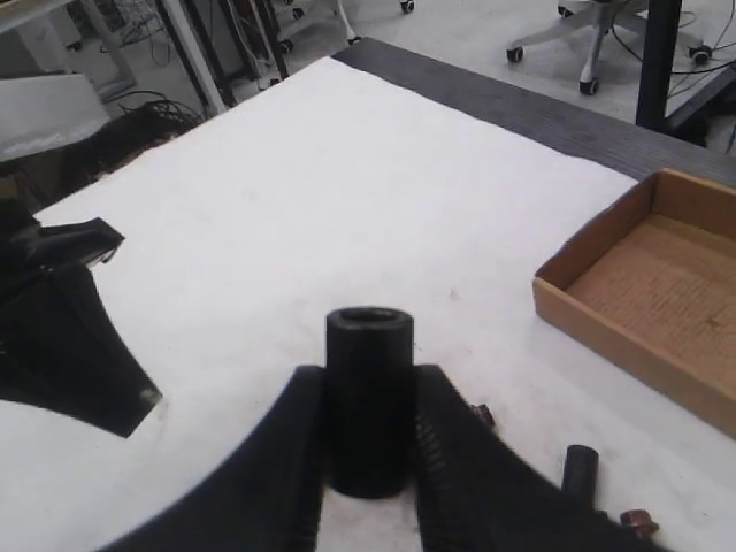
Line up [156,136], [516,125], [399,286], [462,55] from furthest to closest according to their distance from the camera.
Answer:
[462,55]
[156,136]
[516,125]
[399,286]

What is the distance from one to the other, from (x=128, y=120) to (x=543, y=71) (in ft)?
4.845

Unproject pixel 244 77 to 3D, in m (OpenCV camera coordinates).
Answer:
(-0.554, -0.760, 2.510)

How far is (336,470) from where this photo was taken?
0.349ft

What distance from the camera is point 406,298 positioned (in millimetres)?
457

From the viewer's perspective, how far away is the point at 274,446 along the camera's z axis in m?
0.084

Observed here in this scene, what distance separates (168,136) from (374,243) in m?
1.564

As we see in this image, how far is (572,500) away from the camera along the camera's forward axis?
7.2cm

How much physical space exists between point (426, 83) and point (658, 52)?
2.869 ft

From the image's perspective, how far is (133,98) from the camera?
2.579 meters

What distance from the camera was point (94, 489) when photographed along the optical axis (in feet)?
1.303

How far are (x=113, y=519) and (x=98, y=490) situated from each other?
2.8 centimetres

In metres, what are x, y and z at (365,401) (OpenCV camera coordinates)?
(-0.001, 0.028, 0.104)

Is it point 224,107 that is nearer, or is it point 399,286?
point 399,286

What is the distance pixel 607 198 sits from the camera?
1.598ft

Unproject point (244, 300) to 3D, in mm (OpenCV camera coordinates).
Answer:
(-110, 45, 496)

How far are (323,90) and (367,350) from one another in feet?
2.238

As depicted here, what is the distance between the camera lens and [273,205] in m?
0.588

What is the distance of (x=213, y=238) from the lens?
571 mm

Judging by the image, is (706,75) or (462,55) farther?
(462,55)

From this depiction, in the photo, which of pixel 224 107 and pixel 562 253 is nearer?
pixel 562 253

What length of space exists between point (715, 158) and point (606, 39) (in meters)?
1.779

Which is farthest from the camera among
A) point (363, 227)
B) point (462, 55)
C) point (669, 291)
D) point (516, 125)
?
point (462, 55)
